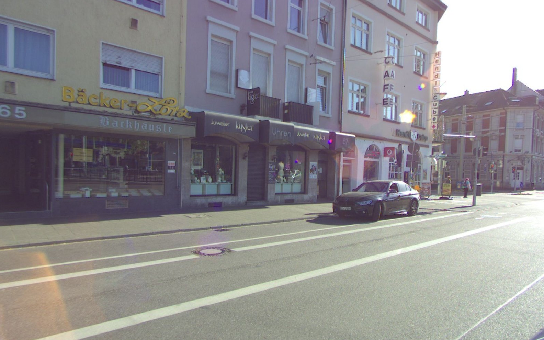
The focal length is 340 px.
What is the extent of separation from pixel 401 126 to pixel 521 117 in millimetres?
35316

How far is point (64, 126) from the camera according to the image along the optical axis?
1041 cm

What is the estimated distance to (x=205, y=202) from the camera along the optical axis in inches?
550

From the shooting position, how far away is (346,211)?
12.8 metres

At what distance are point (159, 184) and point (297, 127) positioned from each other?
6623mm

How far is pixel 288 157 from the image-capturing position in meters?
18.6

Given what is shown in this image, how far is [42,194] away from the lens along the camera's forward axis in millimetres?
10436

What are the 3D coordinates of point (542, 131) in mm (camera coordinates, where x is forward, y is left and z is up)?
(49705, -37930, 5145)

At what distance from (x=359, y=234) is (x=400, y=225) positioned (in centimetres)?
262

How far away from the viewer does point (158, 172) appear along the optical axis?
1298 cm

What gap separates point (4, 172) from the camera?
14.5 meters

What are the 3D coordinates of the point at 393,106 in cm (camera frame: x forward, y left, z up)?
(2385, -828, 420)

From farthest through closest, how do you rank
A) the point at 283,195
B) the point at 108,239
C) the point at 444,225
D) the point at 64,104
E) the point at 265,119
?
the point at 283,195
the point at 265,119
the point at 444,225
the point at 64,104
the point at 108,239

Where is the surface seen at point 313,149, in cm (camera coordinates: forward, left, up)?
(1833, -221, 105)

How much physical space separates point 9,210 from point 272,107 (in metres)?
10.5

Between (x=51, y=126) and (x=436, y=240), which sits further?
(x=51, y=126)

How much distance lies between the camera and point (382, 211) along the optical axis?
42.6 feet

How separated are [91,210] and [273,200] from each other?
818cm

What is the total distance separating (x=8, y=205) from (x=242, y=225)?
763 cm

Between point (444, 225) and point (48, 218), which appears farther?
point (444, 225)

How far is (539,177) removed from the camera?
4996 cm

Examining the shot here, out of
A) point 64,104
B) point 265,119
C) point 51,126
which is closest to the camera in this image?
point 64,104

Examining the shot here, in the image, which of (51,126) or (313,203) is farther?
(313,203)
